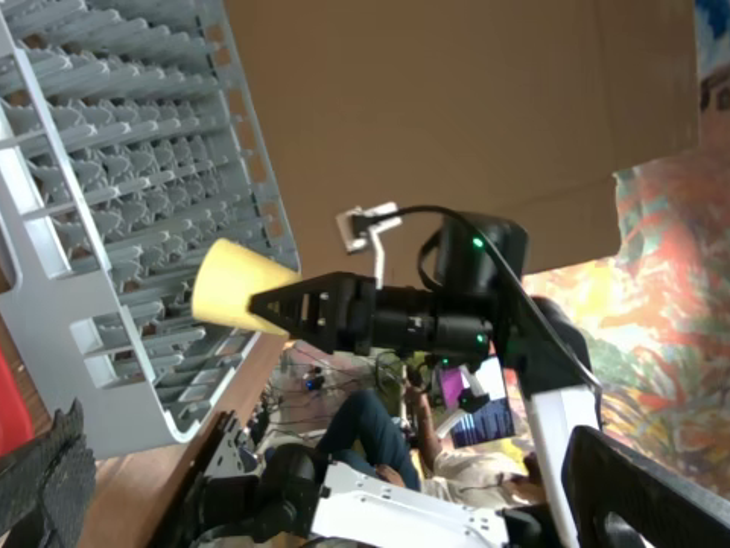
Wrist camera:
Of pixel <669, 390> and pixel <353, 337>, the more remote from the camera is pixel <669, 390>.
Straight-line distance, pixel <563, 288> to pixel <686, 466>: 1.16 m.
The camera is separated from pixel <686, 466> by 2.57 m.
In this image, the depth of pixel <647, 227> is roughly 2.21 m.
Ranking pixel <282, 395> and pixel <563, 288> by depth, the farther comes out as pixel <282, 395>.
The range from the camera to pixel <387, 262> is 0.99 m.
